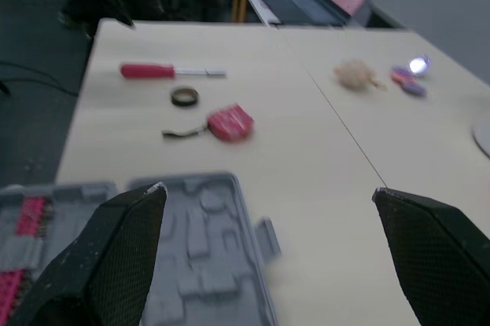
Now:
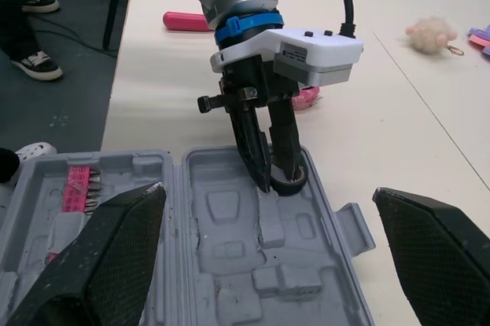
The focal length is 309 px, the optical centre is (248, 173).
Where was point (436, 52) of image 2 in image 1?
[362, 87]
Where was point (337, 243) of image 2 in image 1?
[254, 252]
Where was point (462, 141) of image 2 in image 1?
[380, 163]
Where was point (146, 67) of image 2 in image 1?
[103, 111]
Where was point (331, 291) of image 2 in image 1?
[246, 292]
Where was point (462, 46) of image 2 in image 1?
[384, 82]
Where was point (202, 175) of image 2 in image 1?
hidden
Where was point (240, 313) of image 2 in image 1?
[165, 314]
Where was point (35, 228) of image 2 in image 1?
out of view
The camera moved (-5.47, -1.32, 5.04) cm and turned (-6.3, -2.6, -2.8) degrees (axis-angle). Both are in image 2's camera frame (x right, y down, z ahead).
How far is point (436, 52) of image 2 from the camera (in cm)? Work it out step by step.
In image 1: (362, 87)
Lens distortion: small
With the camera's turn undone = (362, 87) rotated by (6.3, 2.6, 2.8) degrees = (388, 54)
Shift in x = 388 - 436 = -48 px
Pixels from centre = 388 - 248 = 140 px
Depth = (focal length * move right - pixels from centre * move ahead) / shift = (309 * (-5.47) - 140 * 5.04) / (-48) = (-1690.23 - 705.6) / (-48) = -2395.83 / (-48) = 49.9 cm
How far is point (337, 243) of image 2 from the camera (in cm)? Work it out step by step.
In image 1: (254, 252)
Lens distortion: small
With the camera's turn undone = (254, 252) rotated by (6.3, 2.6, 2.8) degrees = (265, 217)
Shift in x = 265 - 337 = -72 px
Pixels from centre = 265 - 248 = 17 px
Depth = (focal length * move right - pixels from centre * move ahead) / shift = (309 * (-5.47) - 17 * 5.04) / (-72) = (-1690.23 - 85.68) / (-72) = -1775.91 / (-72) = 24.7 cm
